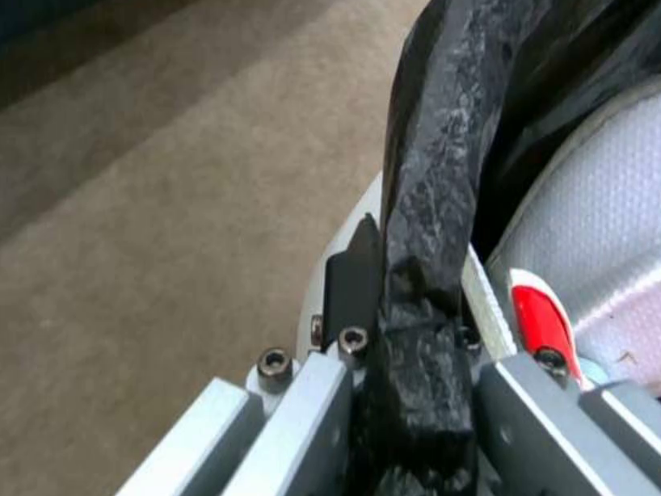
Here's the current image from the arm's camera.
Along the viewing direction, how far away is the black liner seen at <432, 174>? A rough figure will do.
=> 9 cm
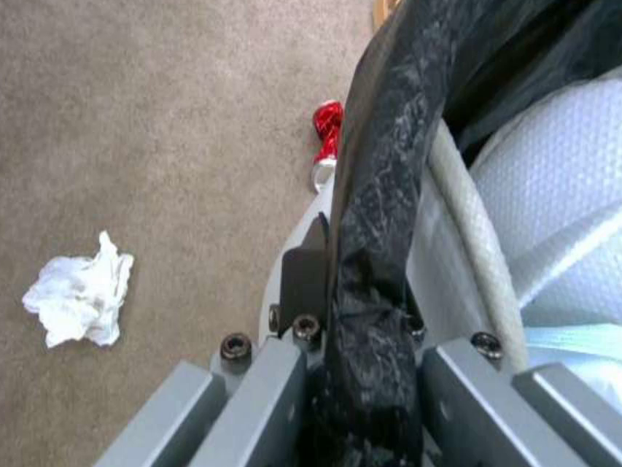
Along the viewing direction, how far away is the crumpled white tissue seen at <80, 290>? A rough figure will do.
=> 38 cm
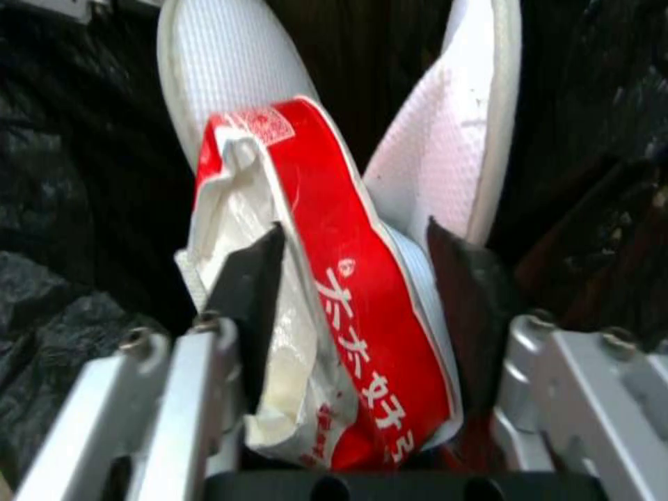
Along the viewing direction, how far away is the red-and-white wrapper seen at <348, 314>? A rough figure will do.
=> 13 cm
